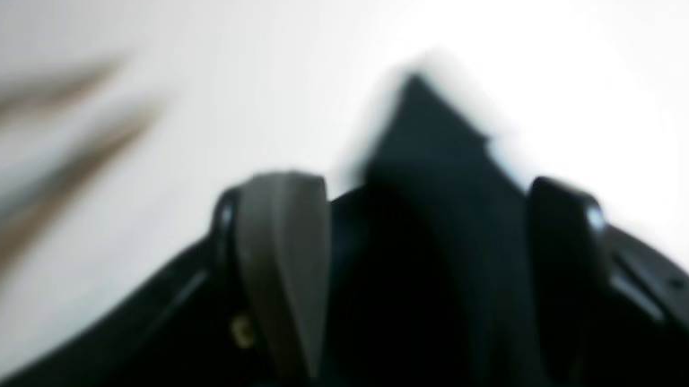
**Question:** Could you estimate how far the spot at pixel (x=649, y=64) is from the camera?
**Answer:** The camera is 259 millimetres from the spot at pixel (x=649, y=64).

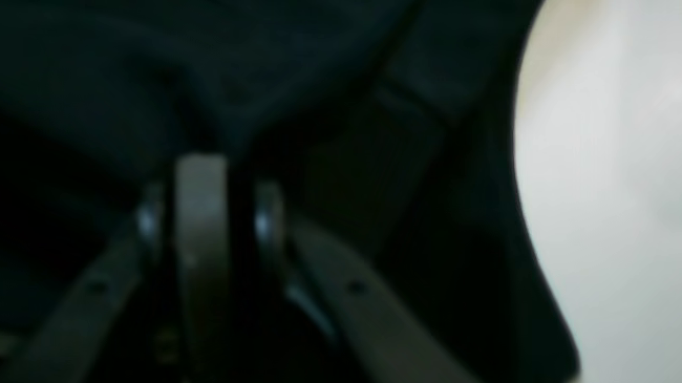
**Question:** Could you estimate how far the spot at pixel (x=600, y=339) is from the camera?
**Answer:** The camera is 220 millimetres from the spot at pixel (x=600, y=339).

